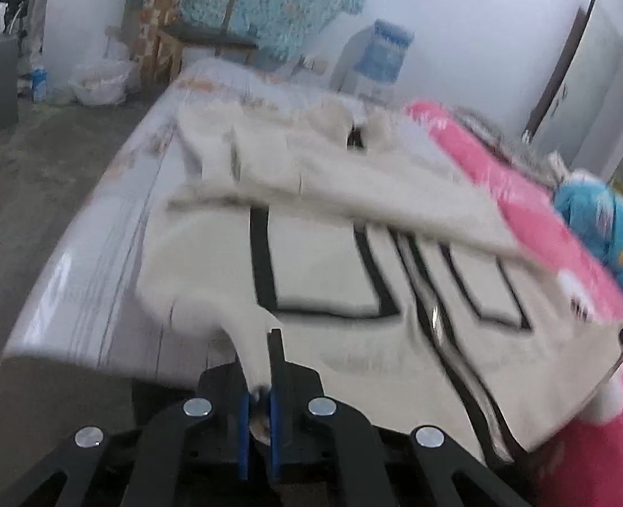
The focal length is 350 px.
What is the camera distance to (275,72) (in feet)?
6.460

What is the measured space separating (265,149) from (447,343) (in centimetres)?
26.4

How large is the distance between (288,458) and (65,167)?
1.249 m

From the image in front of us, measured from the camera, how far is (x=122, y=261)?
217 millimetres

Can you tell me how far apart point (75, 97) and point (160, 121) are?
1.402 m

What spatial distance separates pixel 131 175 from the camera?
28.9 cm

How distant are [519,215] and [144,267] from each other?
0.647 metres

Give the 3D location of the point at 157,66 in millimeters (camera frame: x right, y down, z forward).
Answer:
(-788, -1016, 1535)

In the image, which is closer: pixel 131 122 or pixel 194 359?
pixel 194 359

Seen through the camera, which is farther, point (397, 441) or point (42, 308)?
point (42, 308)

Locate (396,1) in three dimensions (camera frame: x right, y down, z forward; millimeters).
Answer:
(601, -1561, 1716)

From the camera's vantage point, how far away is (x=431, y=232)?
39.5 cm

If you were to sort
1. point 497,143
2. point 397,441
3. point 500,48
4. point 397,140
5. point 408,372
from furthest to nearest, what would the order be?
point 500,48, point 497,143, point 397,140, point 408,372, point 397,441

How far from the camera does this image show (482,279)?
1.219 feet

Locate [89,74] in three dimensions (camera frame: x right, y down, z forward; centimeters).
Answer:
(-100.9, -85.8, 122.9)

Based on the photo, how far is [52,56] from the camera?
1.175m

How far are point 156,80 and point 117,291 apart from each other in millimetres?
1829

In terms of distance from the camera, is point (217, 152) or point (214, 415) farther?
point (217, 152)

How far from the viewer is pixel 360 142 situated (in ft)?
1.757

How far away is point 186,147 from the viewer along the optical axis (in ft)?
1.164

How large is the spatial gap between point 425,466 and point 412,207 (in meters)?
0.370

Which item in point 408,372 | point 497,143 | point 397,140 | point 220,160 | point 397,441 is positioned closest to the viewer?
point 397,441

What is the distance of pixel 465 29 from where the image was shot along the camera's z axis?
1837mm
